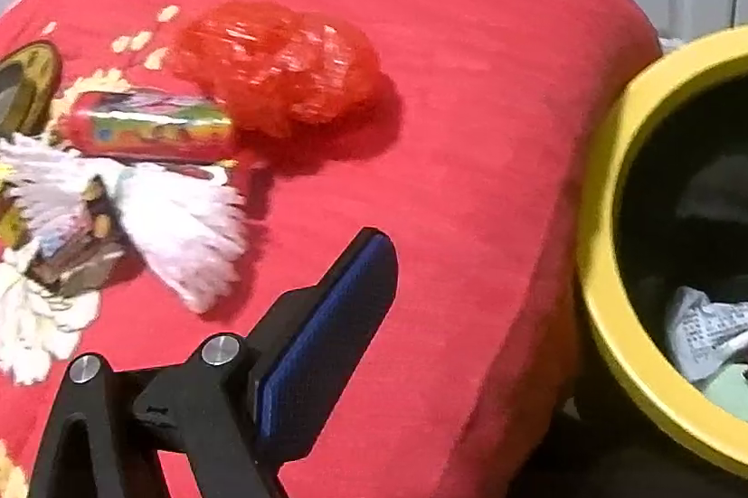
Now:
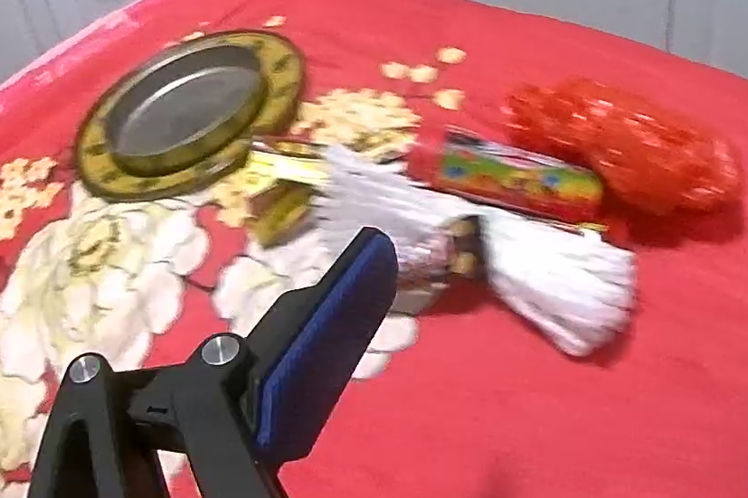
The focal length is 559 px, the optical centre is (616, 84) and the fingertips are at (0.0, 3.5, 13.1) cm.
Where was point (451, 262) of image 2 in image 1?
[91, 228]
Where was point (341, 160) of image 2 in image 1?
[15, 148]
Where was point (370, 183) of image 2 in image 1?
[35, 164]
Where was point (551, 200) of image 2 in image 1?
[189, 143]
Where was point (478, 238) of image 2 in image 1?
[107, 198]
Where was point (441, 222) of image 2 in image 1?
[83, 189]
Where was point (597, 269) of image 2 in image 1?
[199, 213]
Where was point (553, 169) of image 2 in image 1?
[188, 109]
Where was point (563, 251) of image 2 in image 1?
[173, 199]
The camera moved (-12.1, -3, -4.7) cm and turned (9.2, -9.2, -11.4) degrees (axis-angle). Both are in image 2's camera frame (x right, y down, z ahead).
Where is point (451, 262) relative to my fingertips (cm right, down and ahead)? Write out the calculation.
Same point in image 1: (91, 228)
Lens distortion: too large to triangulate
Depth by eye ~ 20.7 cm
Right of the camera ~ -6.6 cm
Down from the camera ~ 7.1 cm
From the fingertips = (right, down, depth) - fingertips = (-6.6, 7.1, 20.7) - (0.0, 3.5, 13.1) = (-6.6, 3.6, 7.6) cm
Would closing now pinch that exact spot? no
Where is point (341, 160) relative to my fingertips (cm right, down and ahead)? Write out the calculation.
Same point in image 1: (15, 148)
Lens distortion: too large to triangulate
Depth by eye ~ 21.3 cm
Right of the camera ~ -11.6 cm
Down from the camera ~ 3.2 cm
From the fingertips = (right, down, depth) - fingertips = (-11.6, 3.2, 21.3) - (0.0, 3.5, 13.1) = (-11.6, -0.3, 8.2) cm
Would closing now pinch that exact spot? no
